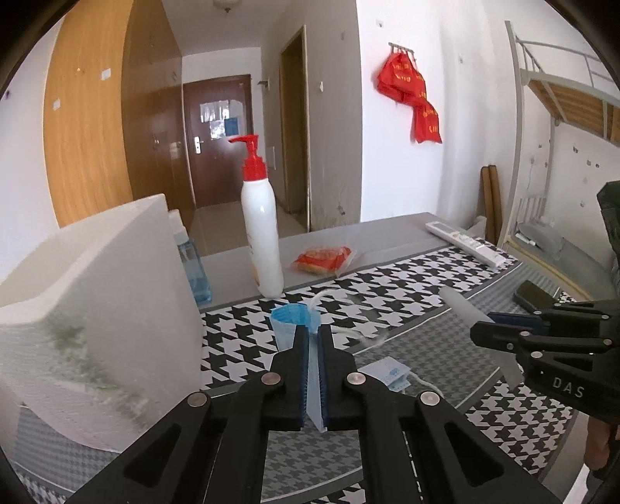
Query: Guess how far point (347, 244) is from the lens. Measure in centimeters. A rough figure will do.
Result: 43 centimeters
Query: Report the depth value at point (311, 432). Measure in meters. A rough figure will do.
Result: 0.16 meters
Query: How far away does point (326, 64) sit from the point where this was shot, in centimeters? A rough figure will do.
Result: 120 centimeters
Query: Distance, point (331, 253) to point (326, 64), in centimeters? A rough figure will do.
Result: 164 centimeters
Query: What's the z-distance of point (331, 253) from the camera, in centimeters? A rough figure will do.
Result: 35 centimeters
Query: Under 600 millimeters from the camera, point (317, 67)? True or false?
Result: false
